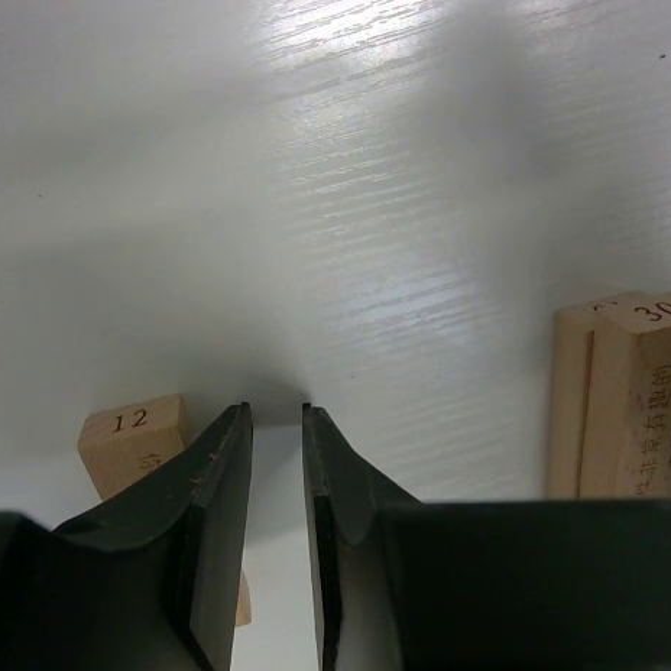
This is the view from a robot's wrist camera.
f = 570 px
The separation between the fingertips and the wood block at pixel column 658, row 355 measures 9.3 cm.
